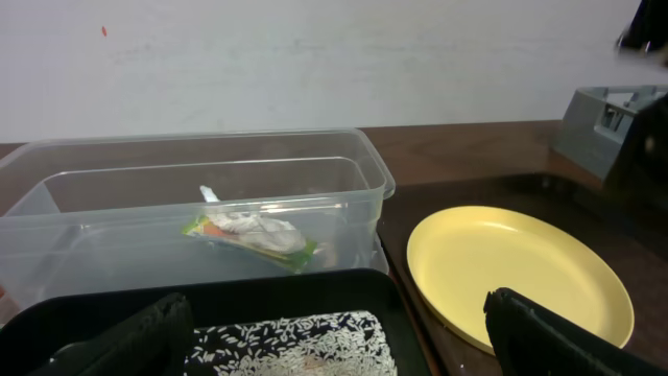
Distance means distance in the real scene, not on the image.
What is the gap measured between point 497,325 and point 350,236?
19.7 centimetres

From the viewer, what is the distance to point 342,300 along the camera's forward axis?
27.6cm

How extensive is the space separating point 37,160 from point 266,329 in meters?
0.256

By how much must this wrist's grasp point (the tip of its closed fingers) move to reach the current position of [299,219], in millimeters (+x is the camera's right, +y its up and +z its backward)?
(-28, 10, -162)

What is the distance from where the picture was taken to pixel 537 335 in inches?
2.69

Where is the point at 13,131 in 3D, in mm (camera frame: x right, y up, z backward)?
(-500, 89, -519)

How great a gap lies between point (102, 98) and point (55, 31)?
9.9cm

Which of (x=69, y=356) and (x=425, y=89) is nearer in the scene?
(x=69, y=356)

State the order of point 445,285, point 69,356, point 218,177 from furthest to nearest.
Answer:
1. point 218,177
2. point 445,285
3. point 69,356

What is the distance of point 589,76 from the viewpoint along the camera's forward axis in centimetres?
66.0

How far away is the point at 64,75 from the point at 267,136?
0.380 m

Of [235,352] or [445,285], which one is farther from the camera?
[445,285]

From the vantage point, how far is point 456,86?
0.619 meters

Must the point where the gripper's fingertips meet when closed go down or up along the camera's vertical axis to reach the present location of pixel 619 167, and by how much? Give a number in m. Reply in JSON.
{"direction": "up", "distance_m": 0.050}

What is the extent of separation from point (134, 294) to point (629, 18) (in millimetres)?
869

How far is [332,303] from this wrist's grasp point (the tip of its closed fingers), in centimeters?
19.0

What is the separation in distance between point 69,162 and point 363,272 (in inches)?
11.65

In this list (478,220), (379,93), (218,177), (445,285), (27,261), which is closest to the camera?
(27,261)

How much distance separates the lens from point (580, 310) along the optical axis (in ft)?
0.940

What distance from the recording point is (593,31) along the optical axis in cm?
61.4

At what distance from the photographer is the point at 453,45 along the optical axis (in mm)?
579

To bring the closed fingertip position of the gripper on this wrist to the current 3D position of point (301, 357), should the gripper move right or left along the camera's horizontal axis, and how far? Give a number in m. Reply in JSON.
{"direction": "left", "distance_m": 0.025}

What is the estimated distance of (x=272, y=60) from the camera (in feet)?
1.762

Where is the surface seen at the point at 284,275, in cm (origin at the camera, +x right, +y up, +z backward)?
(-4.4, -7.2, -28.4)

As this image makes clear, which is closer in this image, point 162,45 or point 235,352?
point 235,352

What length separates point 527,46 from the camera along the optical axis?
1.984 feet

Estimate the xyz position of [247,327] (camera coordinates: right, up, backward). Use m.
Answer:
(-0.070, -0.109, -0.266)
